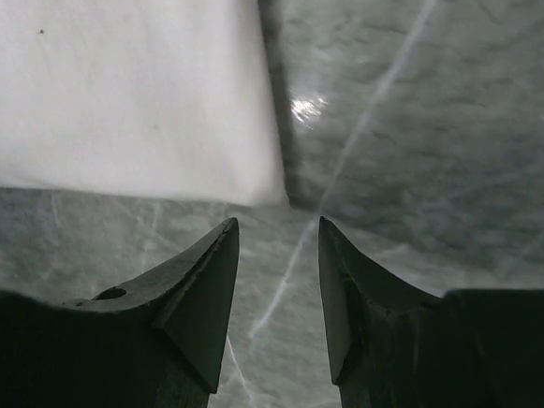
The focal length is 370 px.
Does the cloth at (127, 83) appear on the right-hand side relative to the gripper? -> no
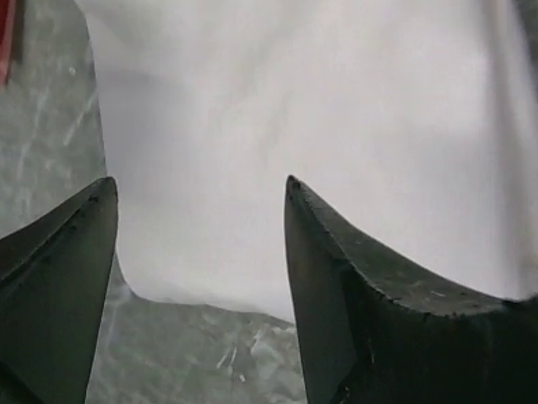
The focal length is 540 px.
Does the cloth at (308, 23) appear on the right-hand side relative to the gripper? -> yes
